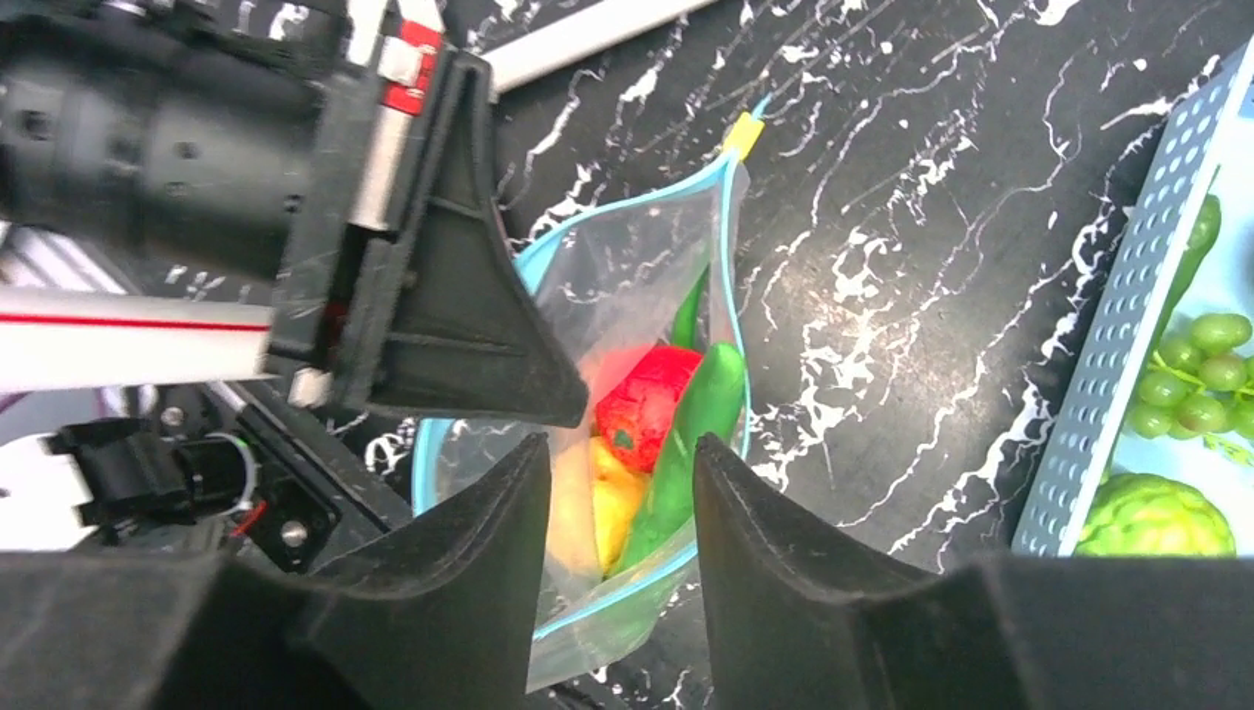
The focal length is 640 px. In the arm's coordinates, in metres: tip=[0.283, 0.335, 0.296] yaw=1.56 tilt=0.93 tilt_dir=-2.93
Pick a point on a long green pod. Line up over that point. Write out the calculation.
Long green pod: pixel (712, 403)
Spot straight below the gripper: (738, 400)
Gap right in the picture ~ 0.013 m (as if seen from straight overhead; perspective puts the point's pixel left of the landing spot)
Gap up in the picture ~ 0.007 m
Picture right, in the arm's axes = (cos(yaw), sin(yaw)) = (cos(1.56), sin(1.56)) = (0.011, 1.000)
Picture up, in the arm's axes = (-sin(yaw), cos(yaw)) = (-1.000, 0.011)
Move = gap right * picture right + gap up * picture up = 0.013 * (0.011, 1.000) + 0.007 * (-1.000, 0.011) = (-0.007, 0.013) m
Target = tip + move = (0.283, 0.335) + (-0.007, 0.013) = (0.276, 0.348) m
Distance to move = sqrt((-0.007)**2 + 0.013**2) = 0.015 m
Already lined up (within 0.02 m)? 0.015 < 0.02, so yes
